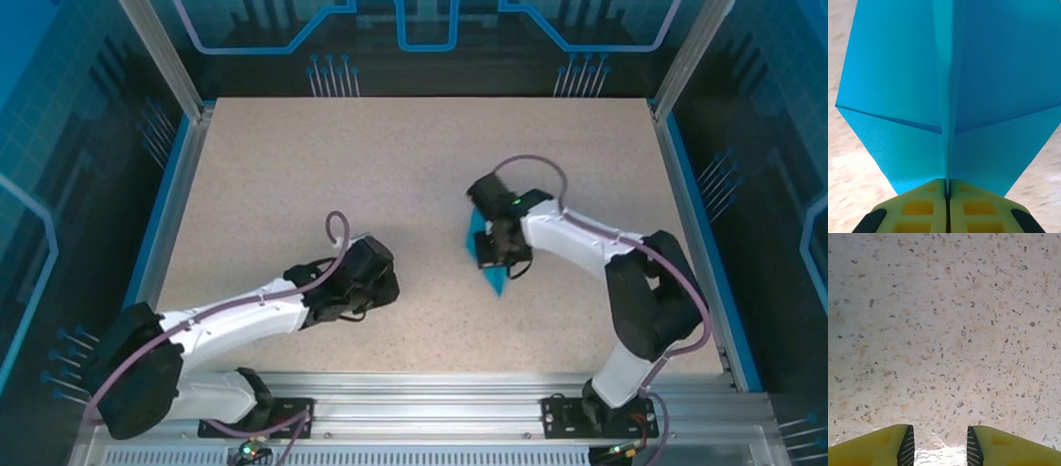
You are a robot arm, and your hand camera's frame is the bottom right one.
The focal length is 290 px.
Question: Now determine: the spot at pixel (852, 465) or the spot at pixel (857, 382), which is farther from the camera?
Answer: The spot at pixel (857, 382)

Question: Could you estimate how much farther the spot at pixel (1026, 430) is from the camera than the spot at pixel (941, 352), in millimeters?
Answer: 30 millimetres

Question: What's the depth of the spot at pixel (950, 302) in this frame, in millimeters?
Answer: 166 millimetres

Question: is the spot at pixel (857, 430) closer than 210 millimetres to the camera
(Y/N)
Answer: Y

